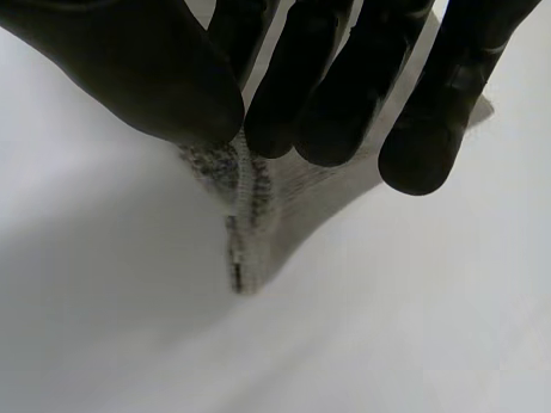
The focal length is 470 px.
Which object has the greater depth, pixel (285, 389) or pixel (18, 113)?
pixel (285, 389)

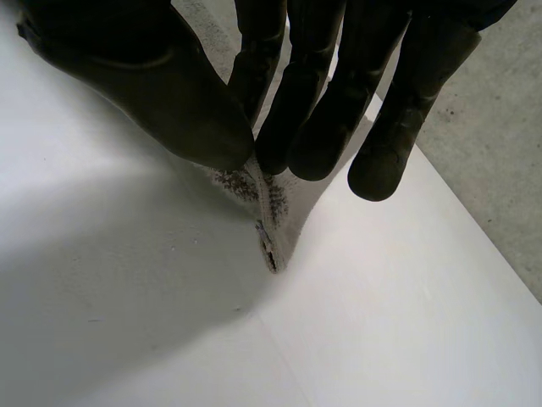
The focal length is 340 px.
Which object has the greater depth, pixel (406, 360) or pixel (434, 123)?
pixel (434, 123)

